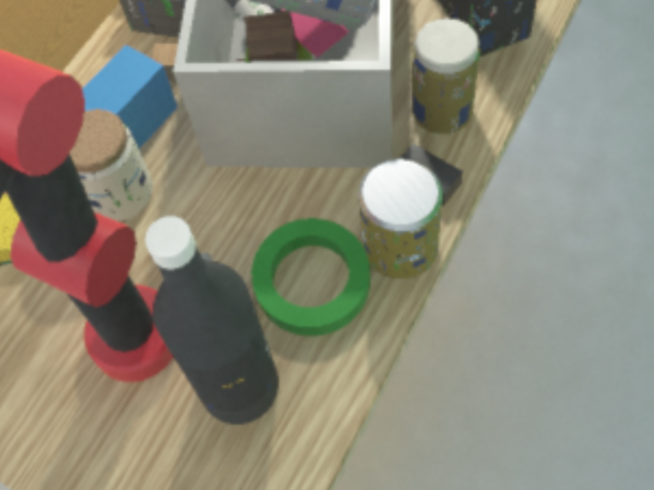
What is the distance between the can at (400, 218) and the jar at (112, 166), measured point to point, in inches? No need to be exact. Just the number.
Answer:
11
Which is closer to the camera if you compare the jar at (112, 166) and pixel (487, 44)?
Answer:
jar at (112, 166)
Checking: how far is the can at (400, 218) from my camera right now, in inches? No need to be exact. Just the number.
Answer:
31
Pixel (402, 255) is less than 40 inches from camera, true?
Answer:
yes
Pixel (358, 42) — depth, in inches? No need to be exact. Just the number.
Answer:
40
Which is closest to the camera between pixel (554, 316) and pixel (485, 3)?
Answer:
pixel (485, 3)
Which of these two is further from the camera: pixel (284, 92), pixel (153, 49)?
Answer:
pixel (153, 49)
